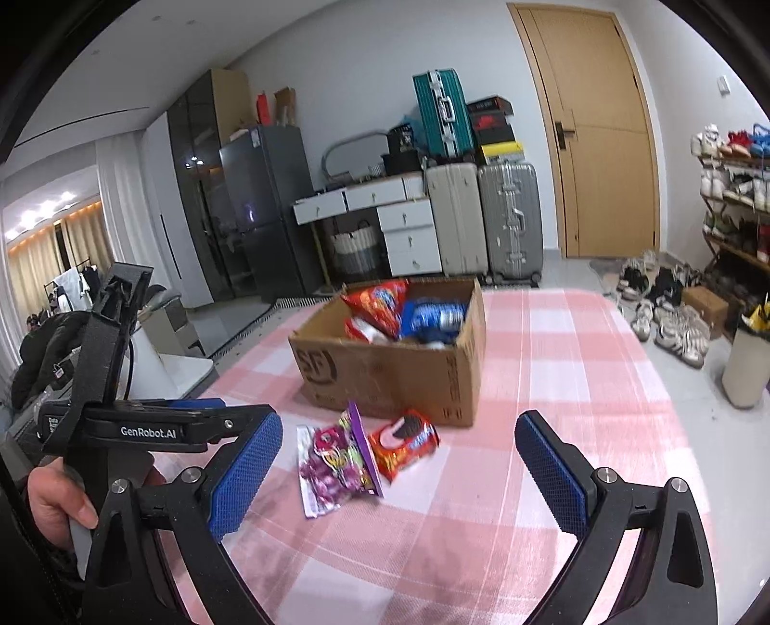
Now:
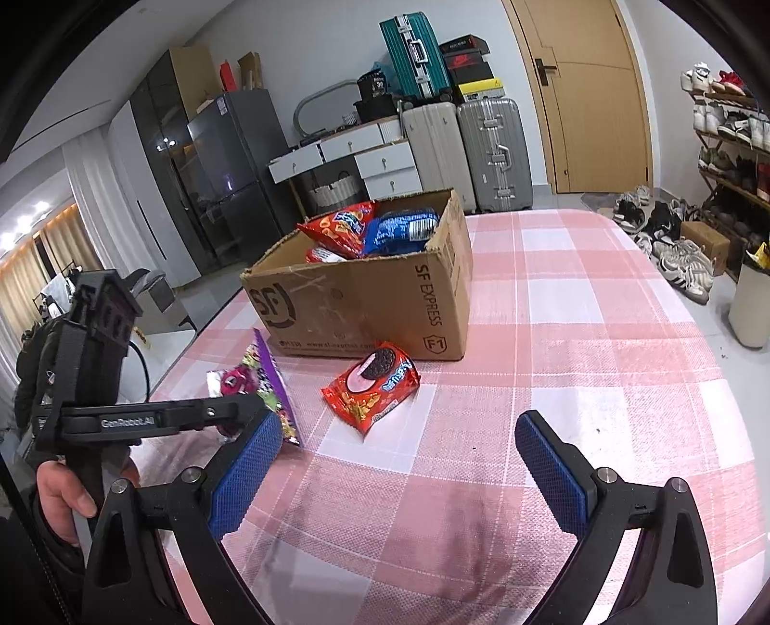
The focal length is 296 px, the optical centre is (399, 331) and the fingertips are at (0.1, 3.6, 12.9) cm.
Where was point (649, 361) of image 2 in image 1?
[624, 433]
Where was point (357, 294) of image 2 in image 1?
[394, 371]
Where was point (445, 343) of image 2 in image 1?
[461, 414]
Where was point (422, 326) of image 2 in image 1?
[444, 400]
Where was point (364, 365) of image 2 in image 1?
[395, 427]
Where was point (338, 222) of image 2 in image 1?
[376, 298]
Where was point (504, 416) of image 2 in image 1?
[502, 473]
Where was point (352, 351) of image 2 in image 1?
[382, 412]
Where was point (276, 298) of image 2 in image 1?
[322, 361]
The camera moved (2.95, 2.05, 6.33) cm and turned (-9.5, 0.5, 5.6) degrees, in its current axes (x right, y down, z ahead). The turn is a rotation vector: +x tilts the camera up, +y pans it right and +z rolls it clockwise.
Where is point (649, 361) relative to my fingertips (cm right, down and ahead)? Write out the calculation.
In image 1: (624, 433)
Lens distortion: too large to triangulate
Estimated depth ≈ 19.0 cm
Right of the camera ≈ 22.1 cm
Down from the camera ≈ 2.6 cm
From the fingertips = (right, down, depth) - fingertips = (22.1, 2.6, 19.0) - (0.1, 3.6, 12.9) = (22.0, -1.0, 6.1) cm
Would closing now pinch that exact spot? no
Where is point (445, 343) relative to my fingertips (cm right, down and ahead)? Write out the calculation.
In image 1: (461, 414)
Lens distortion: too large to triangulate
Estimated depth ≈ 25.0 cm
Right of the camera = (x - centre x) × depth / focal length = (445 - 399) × 25.0 / 296 = 3.9 cm
Down from the camera = (y - centre y) × depth / focal length = (343 - 331) × 25.0 / 296 = 1.0 cm
From the fingertips = (right, down, depth) - fingertips = (3.9, 1.0, 25.0) - (0.1, 3.6, 12.9) = (3.8, -2.6, 12.1) cm
Would closing now pinch that exact spot? no
